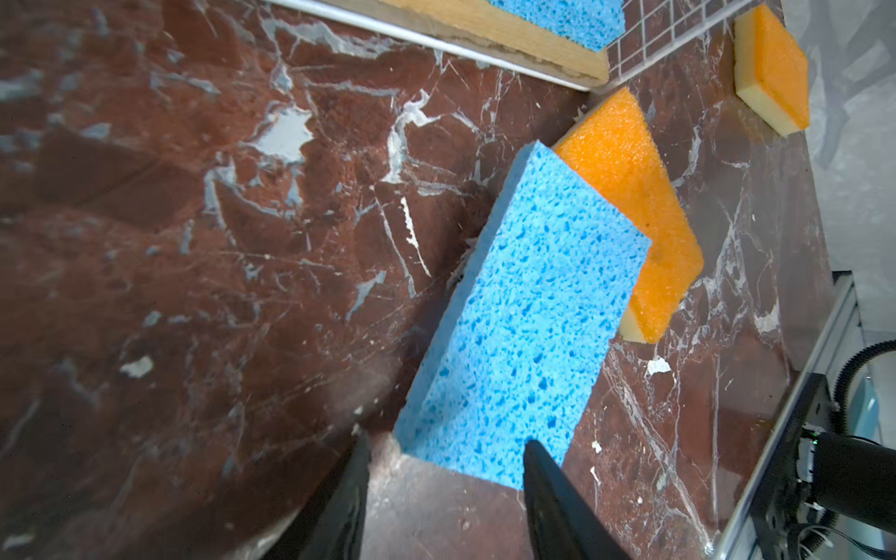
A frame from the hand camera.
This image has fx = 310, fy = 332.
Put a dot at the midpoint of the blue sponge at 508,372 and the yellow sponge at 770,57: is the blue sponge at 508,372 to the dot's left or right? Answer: left
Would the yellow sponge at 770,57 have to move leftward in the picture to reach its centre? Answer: yes
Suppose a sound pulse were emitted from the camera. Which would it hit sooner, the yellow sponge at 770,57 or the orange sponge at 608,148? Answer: the orange sponge
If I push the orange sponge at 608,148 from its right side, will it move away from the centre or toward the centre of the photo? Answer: toward the centre
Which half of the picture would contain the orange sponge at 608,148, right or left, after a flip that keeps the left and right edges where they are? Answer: right
